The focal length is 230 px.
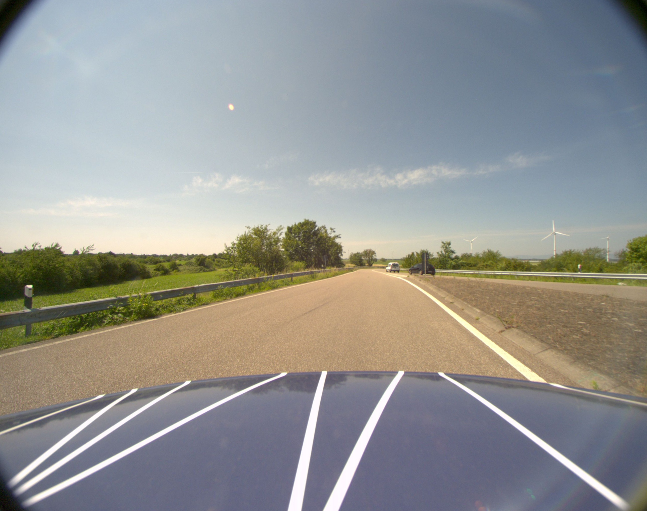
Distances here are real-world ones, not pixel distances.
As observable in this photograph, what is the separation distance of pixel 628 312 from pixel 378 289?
7.74 metres

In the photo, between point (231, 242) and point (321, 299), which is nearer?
point (321, 299)

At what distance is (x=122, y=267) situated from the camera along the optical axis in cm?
5881

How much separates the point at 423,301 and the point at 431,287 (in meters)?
3.38

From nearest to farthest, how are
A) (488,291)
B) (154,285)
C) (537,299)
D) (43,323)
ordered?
(43,323) → (537,299) → (488,291) → (154,285)

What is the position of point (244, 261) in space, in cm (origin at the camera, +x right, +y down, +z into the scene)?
(-720, 32, 2049)

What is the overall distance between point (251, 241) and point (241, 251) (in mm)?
2622

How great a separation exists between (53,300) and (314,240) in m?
37.8

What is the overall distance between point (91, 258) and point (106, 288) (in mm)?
9075

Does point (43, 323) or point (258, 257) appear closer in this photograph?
point (43, 323)

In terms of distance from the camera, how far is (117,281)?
5525cm

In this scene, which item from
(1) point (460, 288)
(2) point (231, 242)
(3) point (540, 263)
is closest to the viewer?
(1) point (460, 288)

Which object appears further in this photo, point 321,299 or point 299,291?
point 299,291

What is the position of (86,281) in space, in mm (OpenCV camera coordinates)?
(-49625, 4938, 47397)

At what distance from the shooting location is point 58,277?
41.3 meters

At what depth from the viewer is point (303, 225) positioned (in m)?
33.7

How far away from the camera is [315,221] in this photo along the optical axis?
114ft

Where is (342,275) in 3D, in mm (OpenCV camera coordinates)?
(2074, 2000, 26396)

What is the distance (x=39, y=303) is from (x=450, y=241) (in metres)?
59.6

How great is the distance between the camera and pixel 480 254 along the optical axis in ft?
250

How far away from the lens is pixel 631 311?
5.53 meters

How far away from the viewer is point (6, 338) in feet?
15.5

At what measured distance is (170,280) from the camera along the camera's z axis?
2308 inches
